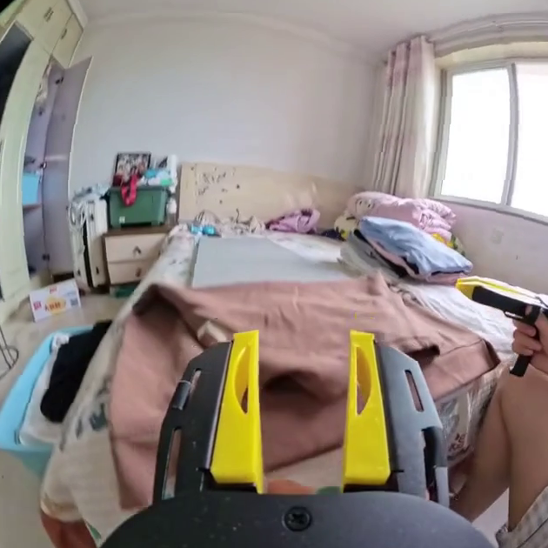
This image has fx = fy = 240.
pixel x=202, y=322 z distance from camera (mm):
368
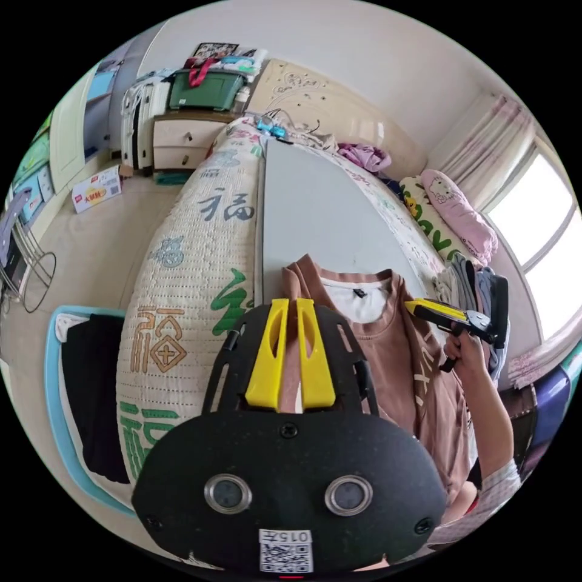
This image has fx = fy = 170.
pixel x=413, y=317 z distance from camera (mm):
287
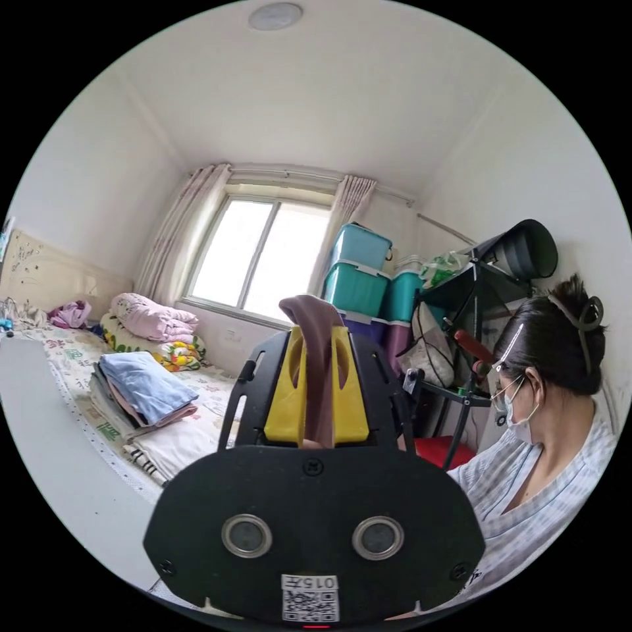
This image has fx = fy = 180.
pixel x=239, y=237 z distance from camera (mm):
2111
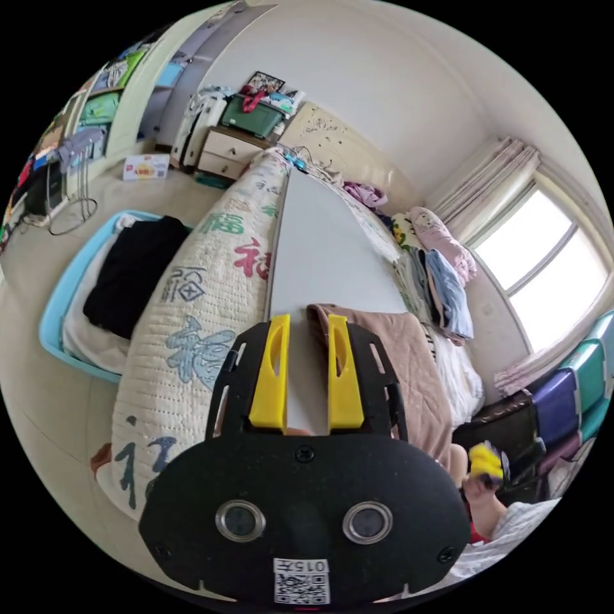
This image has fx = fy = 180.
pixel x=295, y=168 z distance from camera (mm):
1142
